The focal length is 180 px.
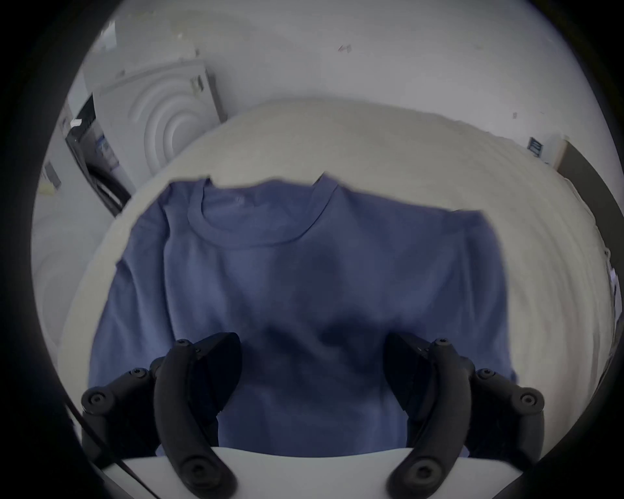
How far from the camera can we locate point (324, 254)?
0.549 feet

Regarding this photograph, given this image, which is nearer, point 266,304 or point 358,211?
point 266,304

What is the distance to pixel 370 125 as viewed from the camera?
1.055ft

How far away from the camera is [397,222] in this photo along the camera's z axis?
17.6cm

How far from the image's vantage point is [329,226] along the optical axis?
0.588 feet

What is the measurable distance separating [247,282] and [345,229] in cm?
10.4

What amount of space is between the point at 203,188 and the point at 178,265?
13.4 cm

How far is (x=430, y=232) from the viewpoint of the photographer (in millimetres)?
170

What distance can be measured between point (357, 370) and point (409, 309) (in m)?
0.067

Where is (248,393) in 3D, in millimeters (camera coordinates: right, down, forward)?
(-48, 108, 106)

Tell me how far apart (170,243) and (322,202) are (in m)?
0.196

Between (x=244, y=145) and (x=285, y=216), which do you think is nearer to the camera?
(x=285, y=216)

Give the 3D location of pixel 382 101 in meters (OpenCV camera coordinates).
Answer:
(0.316, -0.678, 0.622)

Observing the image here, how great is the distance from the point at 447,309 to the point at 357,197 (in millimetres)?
150

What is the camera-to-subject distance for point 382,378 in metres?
0.109

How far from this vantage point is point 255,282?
158 millimetres

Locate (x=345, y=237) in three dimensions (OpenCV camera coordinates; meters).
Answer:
(0.031, -0.012, 0.173)

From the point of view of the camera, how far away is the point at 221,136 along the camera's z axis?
1.198 ft

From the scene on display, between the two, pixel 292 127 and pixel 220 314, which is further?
pixel 292 127

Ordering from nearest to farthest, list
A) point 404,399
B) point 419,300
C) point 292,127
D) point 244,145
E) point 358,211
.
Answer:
point 404,399, point 419,300, point 358,211, point 244,145, point 292,127

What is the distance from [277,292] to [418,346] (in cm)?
11.4

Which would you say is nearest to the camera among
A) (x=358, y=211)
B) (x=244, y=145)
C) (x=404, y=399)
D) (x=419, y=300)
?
(x=404, y=399)

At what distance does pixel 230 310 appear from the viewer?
5.70 inches
